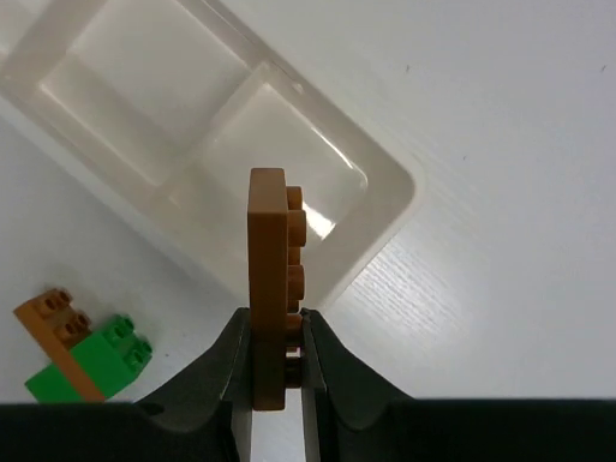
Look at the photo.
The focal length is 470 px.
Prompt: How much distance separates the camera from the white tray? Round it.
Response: 9 inches

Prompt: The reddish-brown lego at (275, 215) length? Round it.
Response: 3 inches

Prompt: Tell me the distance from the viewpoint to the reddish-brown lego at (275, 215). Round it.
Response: 4 inches

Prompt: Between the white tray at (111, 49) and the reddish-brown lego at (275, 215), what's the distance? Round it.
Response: 7 inches

